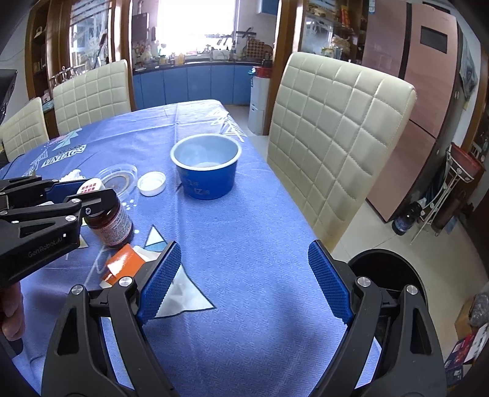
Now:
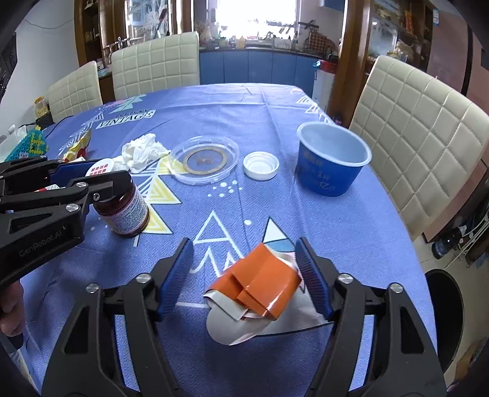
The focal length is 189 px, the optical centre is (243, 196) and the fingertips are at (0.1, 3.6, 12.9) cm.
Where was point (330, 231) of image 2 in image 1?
[204, 230]
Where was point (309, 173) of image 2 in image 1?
[184, 183]
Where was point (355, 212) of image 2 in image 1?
[235, 209]
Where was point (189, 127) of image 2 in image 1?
[107, 158]
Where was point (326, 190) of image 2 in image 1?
[202, 194]
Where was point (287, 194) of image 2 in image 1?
[169, 204]
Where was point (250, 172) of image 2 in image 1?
[141, 190]
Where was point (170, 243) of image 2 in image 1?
[87, 254]
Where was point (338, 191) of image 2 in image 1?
[216, 194]
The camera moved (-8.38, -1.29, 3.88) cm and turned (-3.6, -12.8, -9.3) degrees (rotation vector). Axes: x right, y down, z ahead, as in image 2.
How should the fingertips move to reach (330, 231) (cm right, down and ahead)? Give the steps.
Same point in image 1: (204, 230)
Lens distortion: too large to triangulate
Estimated depth ≈ 16.3 cm
Right of the camera ≈ 8.2 cm
Down from the camera ≈ 3.3 cm
Offset = (right, down, depth) - fingertips = (8.2, 3.3, 16.3) - (0.1, 3.6, 12.9) = (8.1, -0.3, 3.4) cm
Between the fingers? no
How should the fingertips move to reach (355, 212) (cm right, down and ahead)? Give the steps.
Same point in image 1: (235, 209)
Lens distortion: too large to triangulate
Estimated depth ≈ 17.8 cm
Right of the camera ≈ 12.1 cm
Down from the camera ≈ 1.7 cm
Offset = (right, down, depth) - fingertips = (12.1, 1.7, 17.8) - (0.1, 3.6, 12.9) = (12.0, -1.9, 4.9) cm
Between the fingers? no
